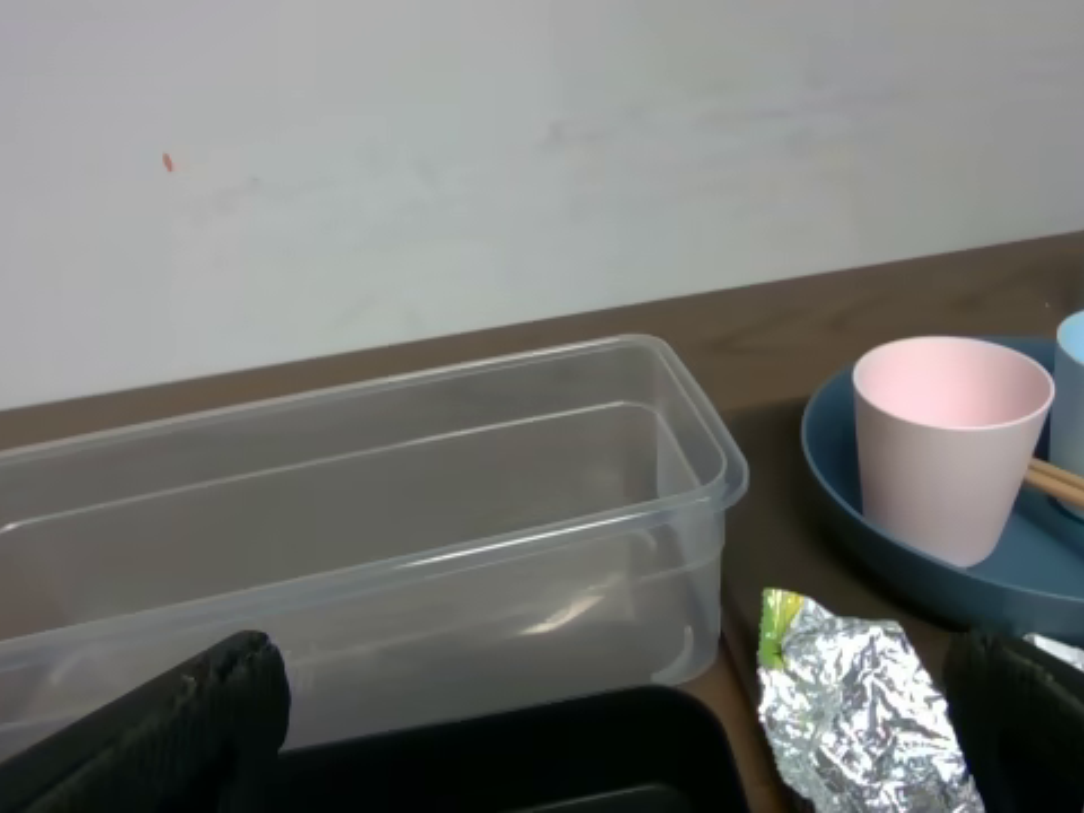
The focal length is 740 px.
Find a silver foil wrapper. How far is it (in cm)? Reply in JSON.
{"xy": [854, 703], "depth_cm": 24.1}
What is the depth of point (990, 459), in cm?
27.4
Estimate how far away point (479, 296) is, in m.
0.595
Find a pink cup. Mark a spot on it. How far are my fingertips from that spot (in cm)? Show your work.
Where the fingertips would meet: at (603, 667), depth ≈ 9.5 cm
Pink cup: at (954, 394), depth ≈ 31.9 cm
Forward = object depth - fingertip depth = 31.9 - 9.5 = 22.4 cm
Right of the fingertips ≈ 15.0 cm
Down from the fingertips ≈ -4.0 cm
Total distance = sqrt(forward^2 + right^2 + down^2) = sqrt(22.4^2 + 15.0^2 + (-4.0)^2) = 27.3 cm
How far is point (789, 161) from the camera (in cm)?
58.8
